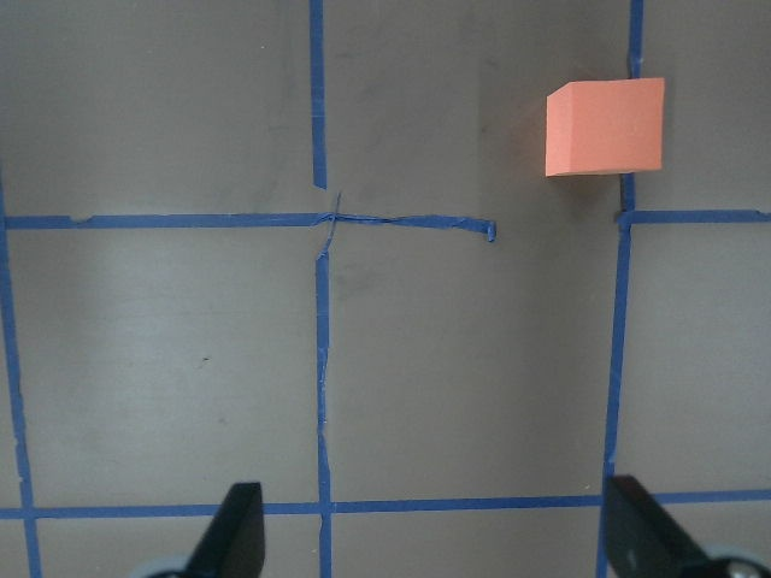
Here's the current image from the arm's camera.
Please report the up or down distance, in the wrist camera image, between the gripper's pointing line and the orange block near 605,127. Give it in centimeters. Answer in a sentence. Nudge it 14.3 centimetres up.
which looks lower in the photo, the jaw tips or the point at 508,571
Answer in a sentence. In the photo, the point at 508,571 appears lower than the jaw tips.
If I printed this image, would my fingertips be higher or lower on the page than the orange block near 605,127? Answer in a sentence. In the image, the fingertips appear lower than the orange block near 605,127.
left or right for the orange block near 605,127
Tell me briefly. The orange block near 605,127? right.
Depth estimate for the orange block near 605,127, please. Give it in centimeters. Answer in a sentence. The depth is 36.5 centimetres.
